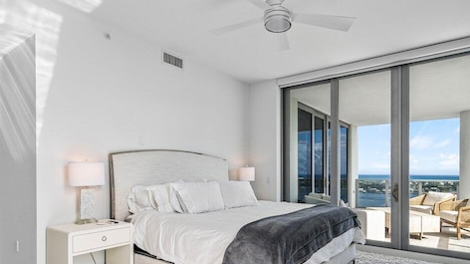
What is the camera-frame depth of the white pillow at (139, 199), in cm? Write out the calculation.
Edges: (135, 185), (142, 211)
Physical span across the view ~ 29.0 cm
Apparent span = sqrt((142 - 135)**2 + (211 - 185)**2) = 27 px
Focal length ~ 310 px
Distance = focal length * physical span / apparent span = 310 * 29.0 / 27 = 333.0 cm
